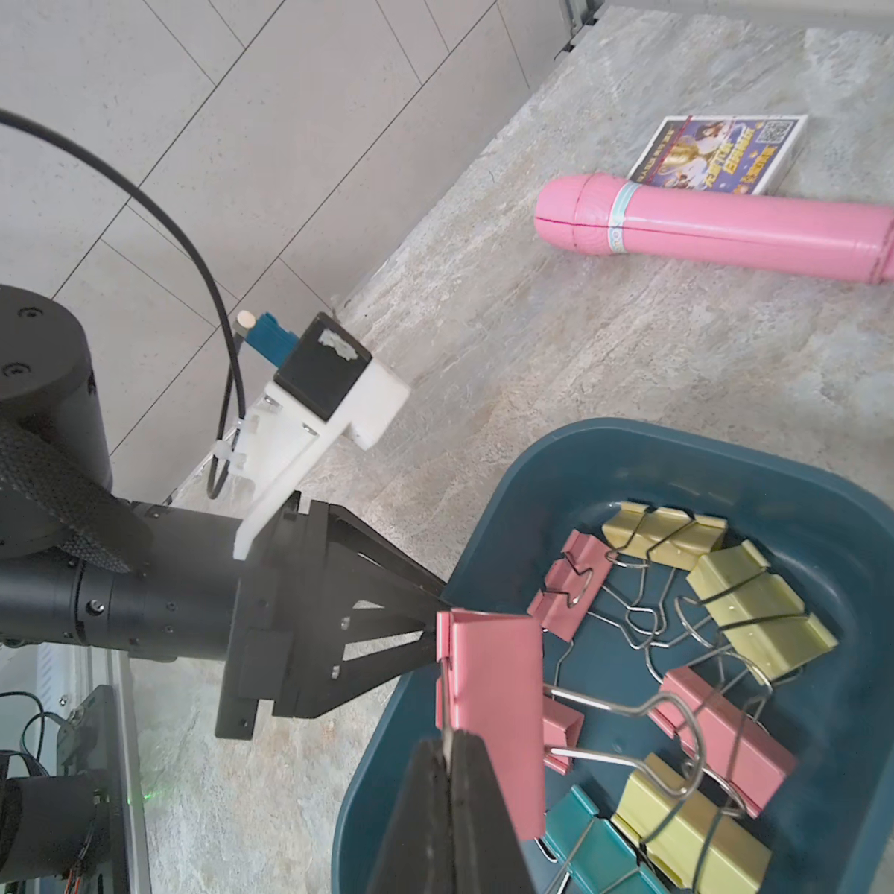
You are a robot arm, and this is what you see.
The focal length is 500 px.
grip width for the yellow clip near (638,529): 26 mm.
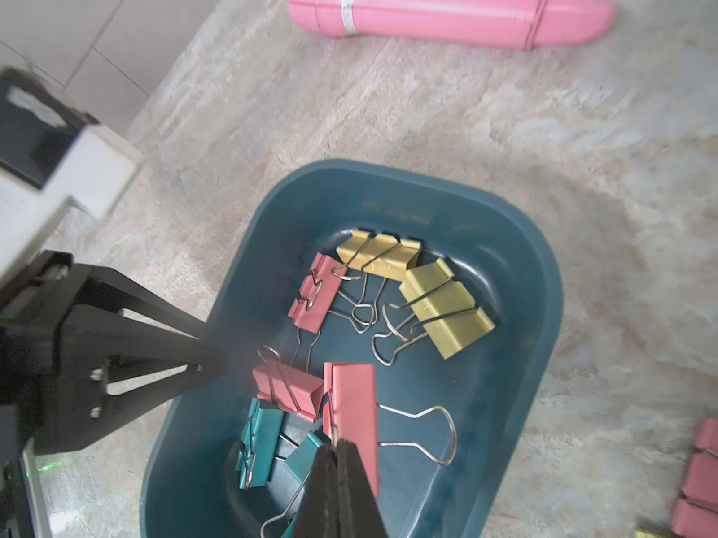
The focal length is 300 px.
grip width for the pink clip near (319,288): 26 mm.
